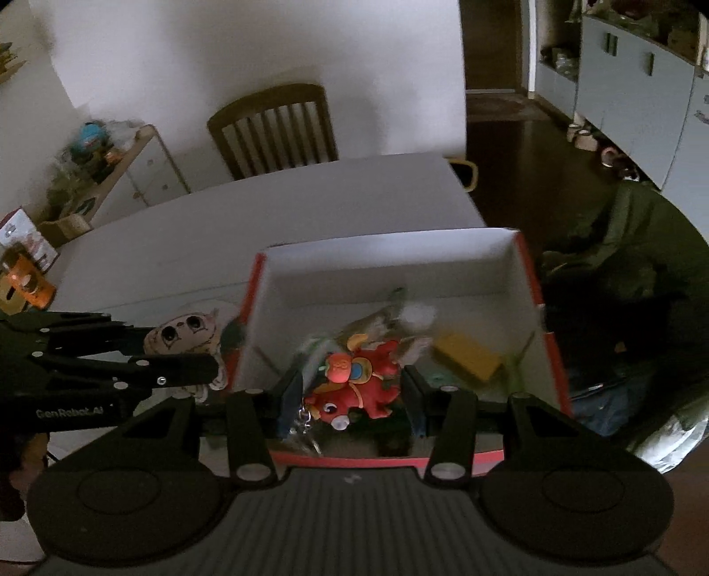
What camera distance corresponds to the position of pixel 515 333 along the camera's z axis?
0.317m

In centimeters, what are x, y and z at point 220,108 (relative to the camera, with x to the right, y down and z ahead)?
(-51.2, -72.4, 105.7)

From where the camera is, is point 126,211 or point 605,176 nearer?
point 126,211

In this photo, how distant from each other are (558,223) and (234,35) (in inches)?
63.68

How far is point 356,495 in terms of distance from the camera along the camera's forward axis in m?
0.048

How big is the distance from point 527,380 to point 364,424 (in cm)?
16.3

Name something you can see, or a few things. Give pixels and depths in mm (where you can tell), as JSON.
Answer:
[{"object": "metal keyring", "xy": [305, 414]}, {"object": "yellow flat block", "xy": [468, 359], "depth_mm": 305}, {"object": "white table", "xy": [288, 208], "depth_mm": 549}, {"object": "dark wooden slatted chair", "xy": [273, 129], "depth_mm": 1089}]

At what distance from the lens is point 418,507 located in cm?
4.5

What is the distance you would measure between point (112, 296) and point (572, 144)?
2577 mm

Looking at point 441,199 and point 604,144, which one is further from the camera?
point 604,144

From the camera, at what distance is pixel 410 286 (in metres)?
0.372

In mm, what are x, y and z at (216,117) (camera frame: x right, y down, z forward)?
(-483, -630, 972)

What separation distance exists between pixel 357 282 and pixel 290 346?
0.108 m

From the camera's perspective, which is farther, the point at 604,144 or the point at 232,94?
the point at 604,144

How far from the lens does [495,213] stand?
1.488 m

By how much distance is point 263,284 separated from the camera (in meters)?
0.332

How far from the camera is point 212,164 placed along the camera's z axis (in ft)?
4.095

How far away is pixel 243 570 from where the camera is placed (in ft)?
0.101
